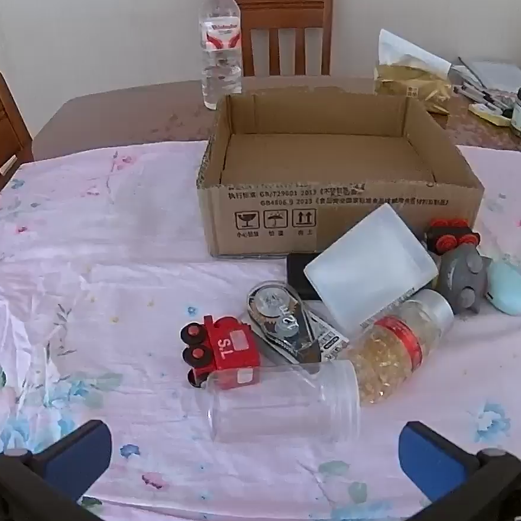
Query: Judging by depth from the camera, is the cardboard box at (295,167) farther or closer than the red toy train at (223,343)?
Result: Farther
Query: Taking the grey toy as the reference, is the cardboard box at (295,167) closer or farther from the camera's point of view?
Result: Farther
Query: In the image, is the white container at (377,266) down or up with respect to the cardboard box at (295,167)?
Result: Down
Query: Which is it in the photo: is the white container at (377,266) to the left or to the right of the cardboard box at (295,167)?
Result: Right
Query: Is the white container at (377,266) too wide for fingers limited to a 40 millimetres opening?
Result: Yes
Query: depth check: moving the cardboard box at (295,167) to the white container at (377,266), does it go closer to the camera or farther from it?
Result: Closer
Query: Imagine someone sliding the white container at (377,266) over to the red toy train. Right or left, in the image?
Result: Left
